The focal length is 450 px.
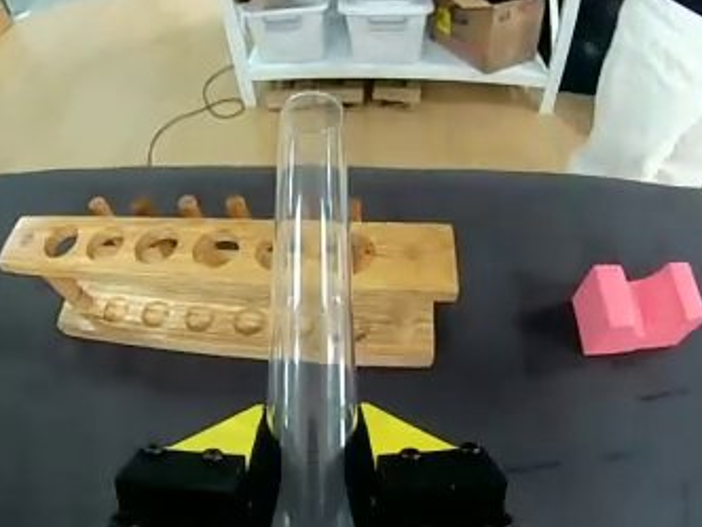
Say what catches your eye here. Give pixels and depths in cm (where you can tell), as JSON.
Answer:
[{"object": "pink block", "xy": [641, 303], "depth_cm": 24.2}, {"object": "wooden rack", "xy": [229, 271], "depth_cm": 18.6}, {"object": "clear glass test tube", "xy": [313, 303]}]

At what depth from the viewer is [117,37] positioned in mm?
2094

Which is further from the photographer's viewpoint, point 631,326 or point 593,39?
point 593,39

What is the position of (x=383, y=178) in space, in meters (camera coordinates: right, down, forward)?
(0.025, -0.063, 0.331)

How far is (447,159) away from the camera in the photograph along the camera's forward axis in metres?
1.406

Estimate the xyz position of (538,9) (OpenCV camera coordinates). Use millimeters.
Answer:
(659, -862, 1263)

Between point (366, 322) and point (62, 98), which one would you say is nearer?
point (366, 322)

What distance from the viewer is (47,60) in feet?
6.761

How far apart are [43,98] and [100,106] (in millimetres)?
506

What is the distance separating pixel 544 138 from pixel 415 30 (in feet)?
1.938

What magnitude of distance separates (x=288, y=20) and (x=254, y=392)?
4.534 feet

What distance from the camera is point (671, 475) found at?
0.196m

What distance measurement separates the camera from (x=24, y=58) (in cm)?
213.8

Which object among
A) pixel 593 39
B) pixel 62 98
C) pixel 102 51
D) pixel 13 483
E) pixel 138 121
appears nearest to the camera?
pixel 13 483

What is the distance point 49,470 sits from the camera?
20.6cm

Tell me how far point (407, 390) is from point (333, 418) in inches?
5.88

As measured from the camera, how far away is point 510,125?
4.893 ft

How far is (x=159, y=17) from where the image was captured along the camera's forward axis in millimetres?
2180
